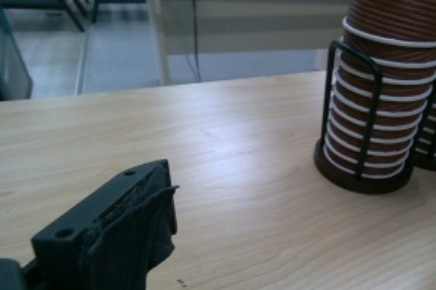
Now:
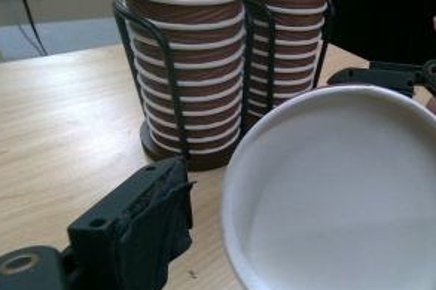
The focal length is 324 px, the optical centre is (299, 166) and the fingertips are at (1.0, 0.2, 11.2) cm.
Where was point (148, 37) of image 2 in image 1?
[361, 71]
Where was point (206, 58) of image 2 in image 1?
[403, 93]
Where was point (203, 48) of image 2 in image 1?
[405, 84]
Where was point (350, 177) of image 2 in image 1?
out of view
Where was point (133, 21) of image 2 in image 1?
[355, 57]
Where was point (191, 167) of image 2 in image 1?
[358, 188]
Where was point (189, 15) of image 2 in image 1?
[404, 55]
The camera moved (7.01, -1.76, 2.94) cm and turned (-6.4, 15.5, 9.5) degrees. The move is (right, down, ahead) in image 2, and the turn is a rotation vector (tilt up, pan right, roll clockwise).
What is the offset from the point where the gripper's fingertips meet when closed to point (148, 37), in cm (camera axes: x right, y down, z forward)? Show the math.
In image 1: (361, 71)
Lens distortion: small
Without the rotation = (361, 71) rotated by (6.4, -15.5, -9.5) degrees = (253, 29)
Parallax in x = 253 − 148 = 105 px
Pixels from centre = 253 − 299 = -46 px
Depth = (focal length × move right − pixels from centre × move ahead) ÷ parallax = (324 × 7.01 − (-46) × 2.94) ÷ 105 = (2271.24 − (-135.24)) ÷ 105 = 2406.48 ÷ 105 = 22.9 cm
Right of the camera ≈ -10.8 cm
Down from the camera ≈ -9.2 cm
From the fingertips = (right, down, depth) − fingertips = (-10.8, -9.2, 22.9) − (1.0, 0.2, 11.2) = (-11.8, -9.4, 11.7) cm
Between the fingers? no
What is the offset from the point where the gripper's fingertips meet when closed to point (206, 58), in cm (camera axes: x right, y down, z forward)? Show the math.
In image 1: (403, 93)
Lens distortion: small
Without the rotation = (403, 93) rotated by (6.4, -15.5, -9.5) degrees = (298, 49)
Parallax in x = 298 − 206 = 92 px
Pixels from centre = 298 − 299 = -1 px
Depth = (focal length × move right − pixels from centre × move ahead) ÷ parallax = (324 × 7.01 − (-1) × 2.94) ÷ 92 = (2271.24 − (-2.94)) ÷ 92 = 2274.18 ÷ 92 = 24.7 cm
Right of the camera = (x − centre x) × depth ÷ focal length = (206 − 299) × 24.7 ÷ 324 = -7.1 cm
Down from the camera = (y − centre y) × depth ÷ focal length = (58 − 166) × 24.7 ÷ 324 = -8.2 cm
From the fingertips = (right, down, depth) − fingertips = (-7.1, -8.2, 24.7) − (1.0, 0.2, 11.2) = (-8.1, -8.4, 13.5) cm
Between the fingers? no
